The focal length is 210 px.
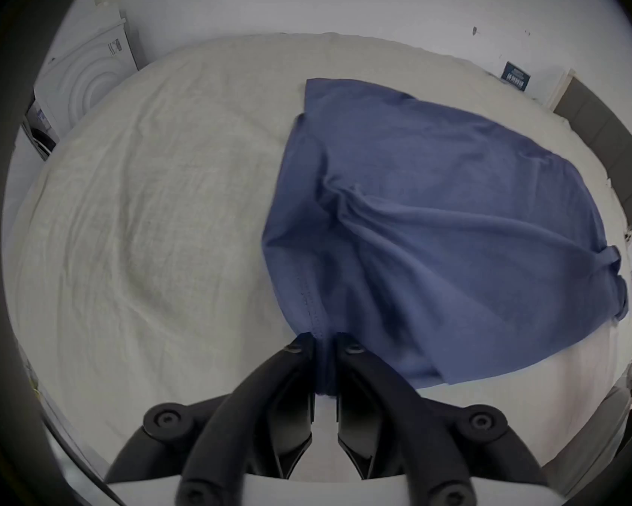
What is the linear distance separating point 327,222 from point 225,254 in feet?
0.240

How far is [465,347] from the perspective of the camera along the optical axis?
111 millimetres

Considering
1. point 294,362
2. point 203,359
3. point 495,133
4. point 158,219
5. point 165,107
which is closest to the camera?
point 294,362

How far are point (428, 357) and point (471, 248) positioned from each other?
9.2 centimetres

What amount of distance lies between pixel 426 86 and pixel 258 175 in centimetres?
33.0

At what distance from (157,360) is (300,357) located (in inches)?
4.12

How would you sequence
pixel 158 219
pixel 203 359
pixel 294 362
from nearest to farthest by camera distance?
pixel 294 362
pixel 203 359
pixel 158 219

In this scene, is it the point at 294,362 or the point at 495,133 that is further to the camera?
the point at 495,133

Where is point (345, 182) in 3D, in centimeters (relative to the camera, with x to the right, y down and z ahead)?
(2.2, -5.5, 15.7)

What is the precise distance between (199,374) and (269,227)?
0.107 meters

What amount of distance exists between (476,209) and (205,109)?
1.076ft

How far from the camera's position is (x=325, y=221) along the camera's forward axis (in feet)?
0.476

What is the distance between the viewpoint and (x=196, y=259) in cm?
13.4

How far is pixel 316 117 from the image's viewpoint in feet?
0.609

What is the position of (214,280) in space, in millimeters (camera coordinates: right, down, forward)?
(-66, 18, 128)

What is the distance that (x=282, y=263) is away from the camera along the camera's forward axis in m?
0.130

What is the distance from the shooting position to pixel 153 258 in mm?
133

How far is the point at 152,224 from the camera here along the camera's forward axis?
0.474ft

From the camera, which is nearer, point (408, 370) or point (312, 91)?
point (408, 370)

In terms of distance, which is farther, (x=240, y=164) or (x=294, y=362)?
(x=240, y=164)

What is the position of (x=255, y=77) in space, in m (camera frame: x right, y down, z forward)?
(-0.098, -0.268, 0.245)

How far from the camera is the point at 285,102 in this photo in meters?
0.207

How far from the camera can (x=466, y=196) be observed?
0.155 meters
